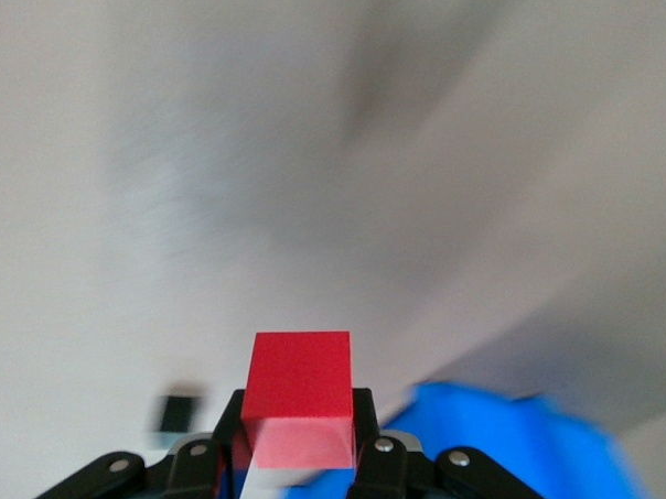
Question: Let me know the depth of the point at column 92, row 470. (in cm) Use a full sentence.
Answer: The point at column 92, row 470 lies at roughly 10.5 cm from the camera.

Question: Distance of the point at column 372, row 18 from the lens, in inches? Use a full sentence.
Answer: Seen from the camera, the point at column 372, row 18 lies at a depth of 7.5 in.

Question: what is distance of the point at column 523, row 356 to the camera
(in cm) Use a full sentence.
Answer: Seen from the camera, the point at column 523, row 356 lies at a depth of 37.6 cm.

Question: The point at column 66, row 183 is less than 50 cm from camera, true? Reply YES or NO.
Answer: YES

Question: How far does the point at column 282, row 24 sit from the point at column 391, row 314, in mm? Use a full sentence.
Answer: A straight line from the point at column 391, row 314 to the point at column 282, row 24 would be 216 mm long.

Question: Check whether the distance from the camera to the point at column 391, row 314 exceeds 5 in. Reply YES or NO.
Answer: YES

